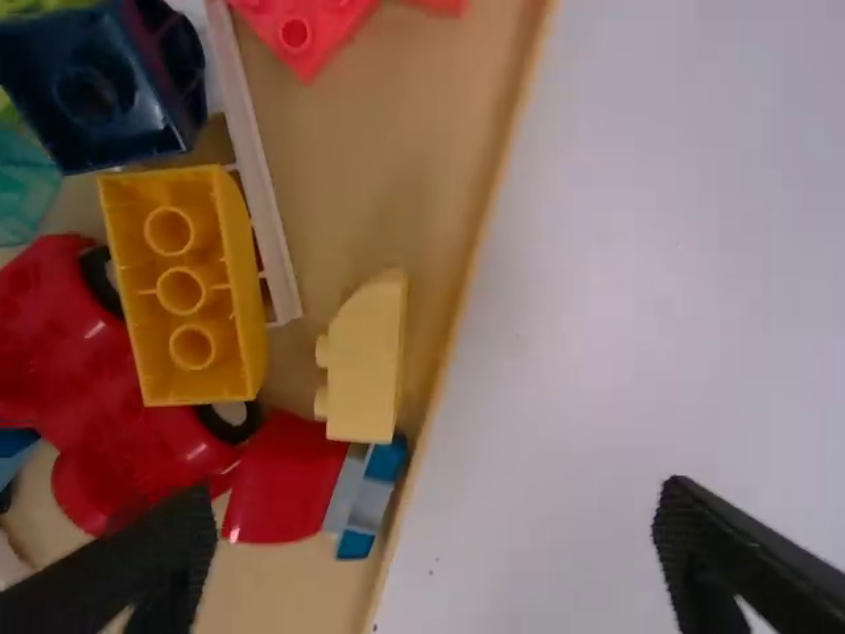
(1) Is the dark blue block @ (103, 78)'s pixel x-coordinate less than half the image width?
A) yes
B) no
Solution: A) yes
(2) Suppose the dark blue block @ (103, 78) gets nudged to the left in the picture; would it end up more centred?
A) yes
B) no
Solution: B) no
